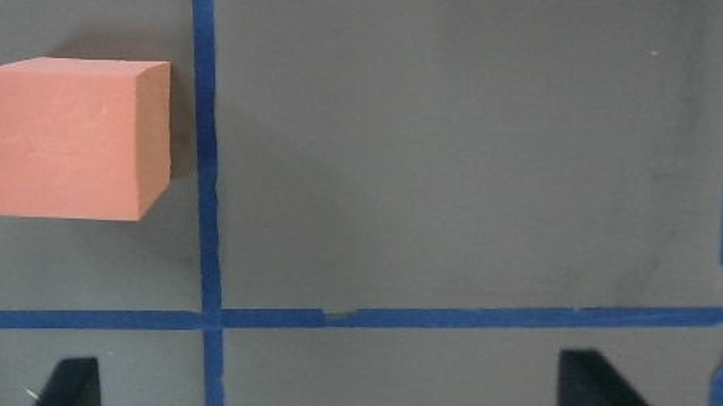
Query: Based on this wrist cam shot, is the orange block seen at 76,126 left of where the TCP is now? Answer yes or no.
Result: Yes
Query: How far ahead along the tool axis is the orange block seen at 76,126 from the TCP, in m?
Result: 0.135
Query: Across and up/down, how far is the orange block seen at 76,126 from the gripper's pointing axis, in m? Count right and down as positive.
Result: (-0.088, -0.034)
